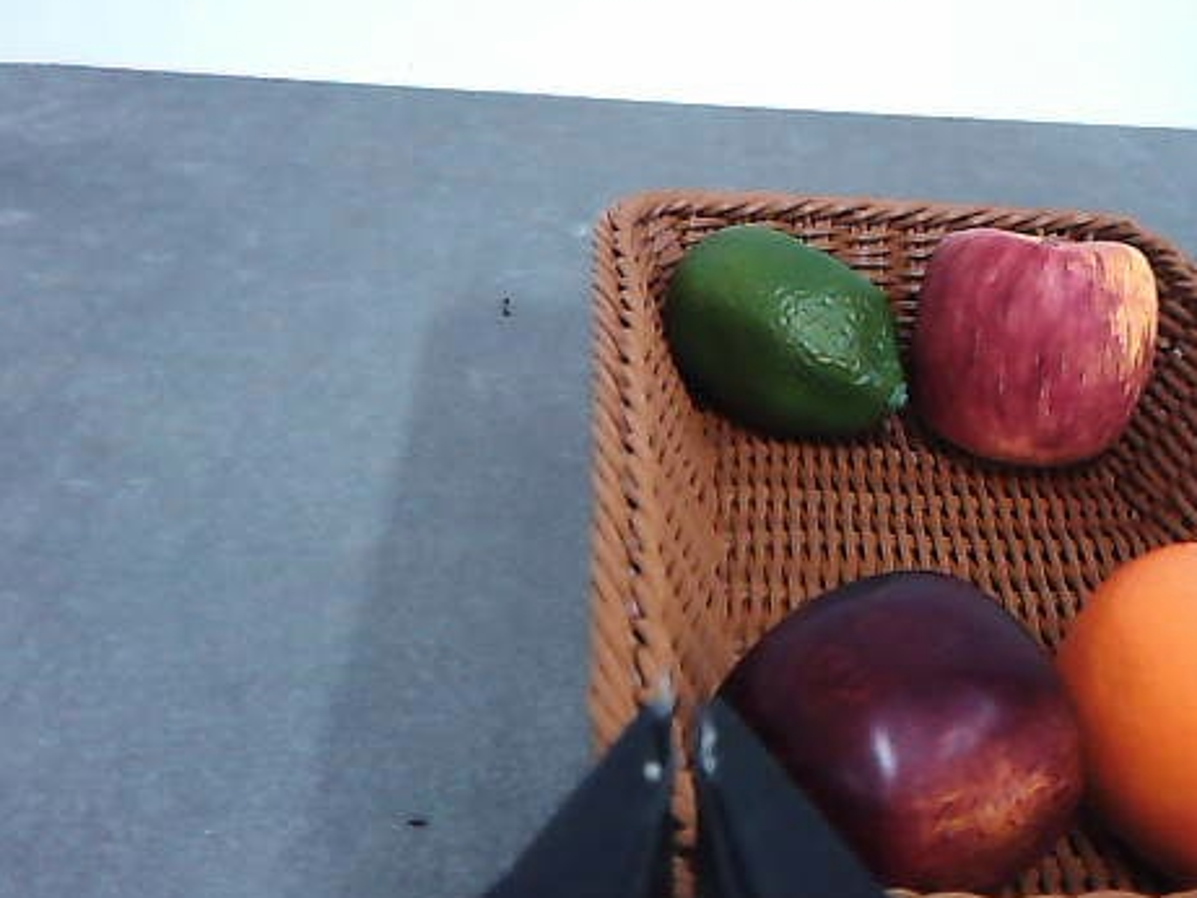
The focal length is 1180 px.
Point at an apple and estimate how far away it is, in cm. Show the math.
Location: (1034, 338)
Endpoints: (915, 336), (1150, 362)
Size in the image = √((1150 - 915)² + (362 - 336)²) = 236 px
Real size ≈ 6.7 cm
Depth = focal length × real size / size in the image = 1180 × 6.7 / 236 = 33.5 cm
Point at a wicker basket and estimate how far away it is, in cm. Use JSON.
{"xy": [723, 522], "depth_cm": 33.4}
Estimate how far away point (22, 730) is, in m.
0.269
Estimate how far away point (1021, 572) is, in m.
0.329
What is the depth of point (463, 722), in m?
0.281
